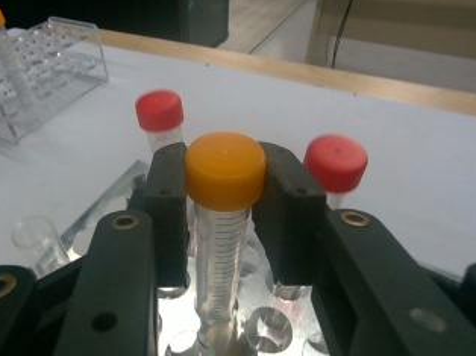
Q1. Range to the orange-capped tube at (225, 155)? Give it in cm.
A1. 9.3 centimetres.

Q2. gripper aperture needed for the red cap at (159, 111)? Give it in cm.
A2. 2.0 centimetres.

